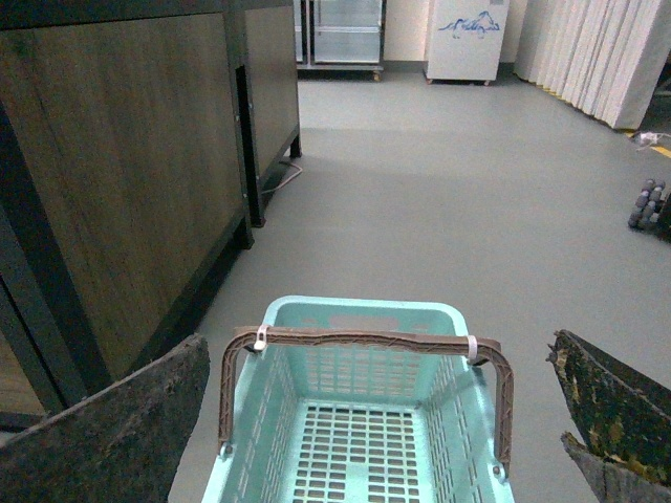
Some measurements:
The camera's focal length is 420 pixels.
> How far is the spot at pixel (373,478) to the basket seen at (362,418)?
9.8 cm
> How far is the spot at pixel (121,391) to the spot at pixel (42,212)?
45.0 cm
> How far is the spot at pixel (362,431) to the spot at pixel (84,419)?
63.5 cm
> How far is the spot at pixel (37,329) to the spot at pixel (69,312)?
3.6 cm
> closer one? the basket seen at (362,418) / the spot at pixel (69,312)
the spot at pixel (69,312)
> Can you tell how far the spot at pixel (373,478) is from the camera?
58.5 cm
